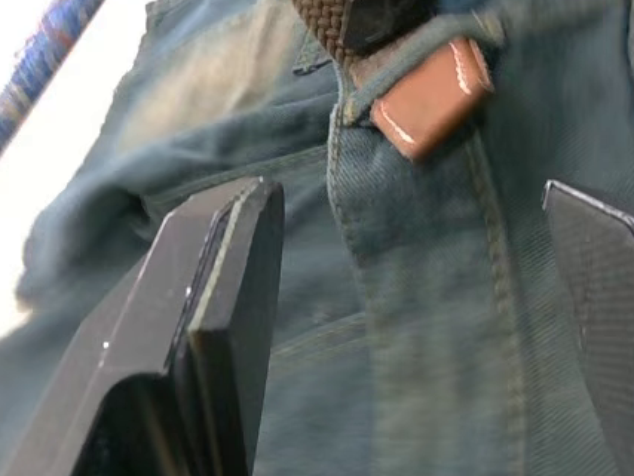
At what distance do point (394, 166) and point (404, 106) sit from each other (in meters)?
0.02

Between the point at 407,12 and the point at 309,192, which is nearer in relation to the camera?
the point at 407,12

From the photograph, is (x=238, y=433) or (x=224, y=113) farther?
(x=224, y=113)

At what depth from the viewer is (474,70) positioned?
16.2 cm

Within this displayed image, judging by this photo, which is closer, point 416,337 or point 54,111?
point 416,337

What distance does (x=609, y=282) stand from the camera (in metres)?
0.08

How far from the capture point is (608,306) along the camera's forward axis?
8.4 centimetres

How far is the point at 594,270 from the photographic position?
0.09 m

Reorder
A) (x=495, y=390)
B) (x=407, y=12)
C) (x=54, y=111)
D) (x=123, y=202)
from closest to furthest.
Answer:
1. (x=495, y=390)
2. (x=407, y=12)
3. (x=123, y=202)
4. (x=54, y=111)

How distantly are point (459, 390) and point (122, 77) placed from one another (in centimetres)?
40.7

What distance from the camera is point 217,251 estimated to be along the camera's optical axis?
73 millimetres

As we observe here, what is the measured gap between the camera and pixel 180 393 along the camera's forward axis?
0.06 m

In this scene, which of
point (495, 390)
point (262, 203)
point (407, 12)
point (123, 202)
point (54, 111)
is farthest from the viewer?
point (54, 111)

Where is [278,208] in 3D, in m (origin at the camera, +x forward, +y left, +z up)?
(0.102, 0.007, 0.005)

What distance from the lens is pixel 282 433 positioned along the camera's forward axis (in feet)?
0.59

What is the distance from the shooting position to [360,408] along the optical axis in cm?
16.4

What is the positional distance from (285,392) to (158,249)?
4.81 inches

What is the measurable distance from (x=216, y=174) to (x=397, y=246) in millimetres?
117

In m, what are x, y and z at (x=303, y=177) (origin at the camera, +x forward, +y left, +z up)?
(0.236, 0.006, 0.025)

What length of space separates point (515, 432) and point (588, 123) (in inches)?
3.22

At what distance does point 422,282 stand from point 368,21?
0.09m

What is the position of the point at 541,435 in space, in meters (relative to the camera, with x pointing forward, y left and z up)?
(0.126, -0.049, -0.043)

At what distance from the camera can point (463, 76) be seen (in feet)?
0.53
